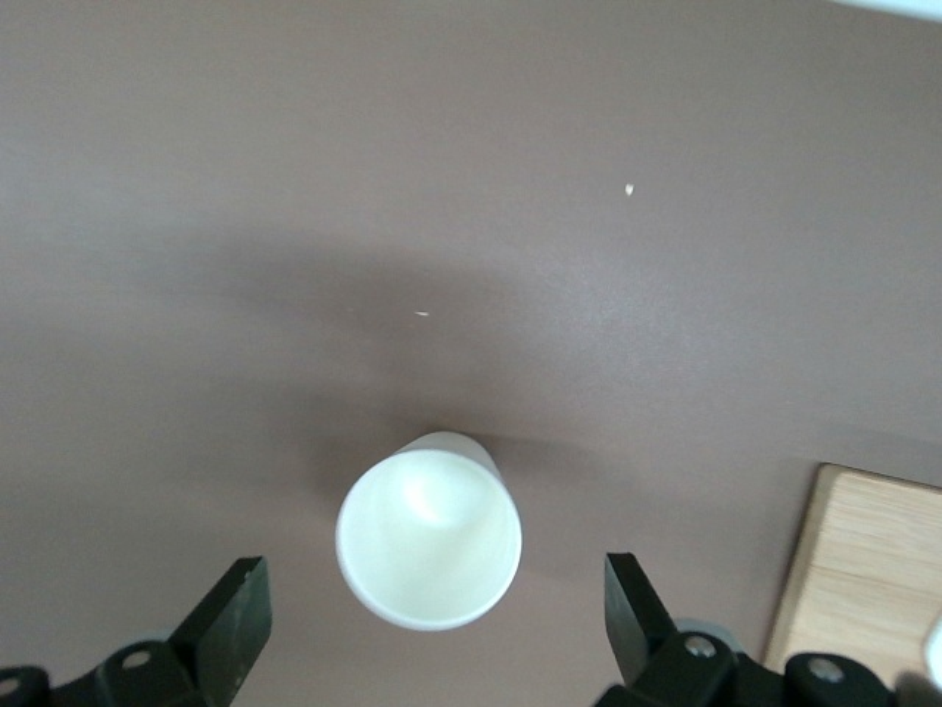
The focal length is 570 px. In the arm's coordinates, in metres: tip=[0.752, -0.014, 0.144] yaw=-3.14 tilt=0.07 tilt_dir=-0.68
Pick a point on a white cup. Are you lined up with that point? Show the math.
White cup: pixel (430, 538)
Where the gripper would land: (467, 447)
Offset right in the image ≈ -0.020 m
Offset up in the image ≈ -0.047 m
Image right, in the arm's axes = (cos(yaw), sin(yaw)) = (cos(-3.14), sin(-3.14)) = (-1.000, -0.002)
Image up, in the arm's axes = (-sin(yaw), cos(yaw)) = (0.002, -1.000)
Move = offset right · image right + offset up · image up = -0.020 · (-1.000, -0.002) + (-0.047) · (0.002, -1.000) = (0.020, 0.047) m
Target = tip + move = (0.752, -0.014) + (0.020, 0.047) = (0.772, 0.033) m
Length of the move = √(0.020² + 0.047²) = 0.051 m
Lined up (within 0.02 m)? 0.051 ≥ 0.02, so no
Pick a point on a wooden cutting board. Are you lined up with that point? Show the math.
Wooden cutting board: pixel (861, 600)
Where the gripper would land: (467, 447)
Offset right in the image ≈ 0.205 m
Offset up in the image ≈ -0.079 m
Image right, in the arm's axes = (cos(yaw), sin(yaw)) = (cos(-3.14), sin(-3.14)) = (-1.000, -0.002)
Image up, in the arm's axes = (-sin(yaw), cos(yaw)) = (0.002, -1.000)
Move = offset right · image right + offset up · image up = 0.205 · (-1.000, -0.002) + (-0.079) · (0.002, -1.000) = (-0.205, 0.079) m
Target = tip + move = (0.752, -0.014) + (-0.205, 0.079) = (0.547, 0.065) m
Length of the move = √((-0.205)² + 0.079²) = 0.220 m
Lined up (within 0.02 m)? 0.220 ≥ 0.02, so no
